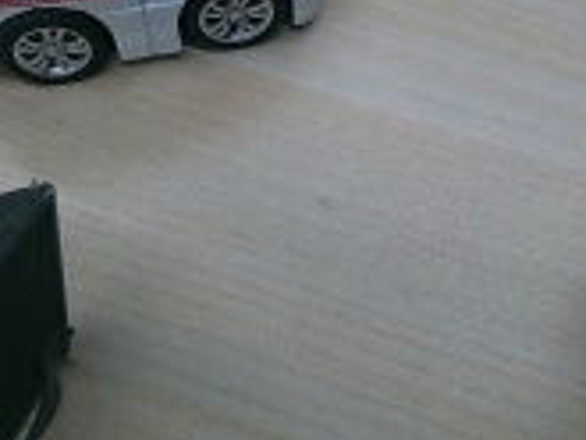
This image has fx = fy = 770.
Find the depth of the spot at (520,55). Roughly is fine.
Roughly 0.12 metres.
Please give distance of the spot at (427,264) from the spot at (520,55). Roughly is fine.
Roughly 0.04 metres.
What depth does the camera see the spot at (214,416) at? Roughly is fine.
Roughly 0.10 metres.
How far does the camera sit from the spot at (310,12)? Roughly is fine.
Roughly 0.12 metres.
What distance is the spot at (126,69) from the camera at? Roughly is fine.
Roughly 0.12 metres.
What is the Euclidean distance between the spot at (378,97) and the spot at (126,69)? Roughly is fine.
Roughly 0.04 metres.
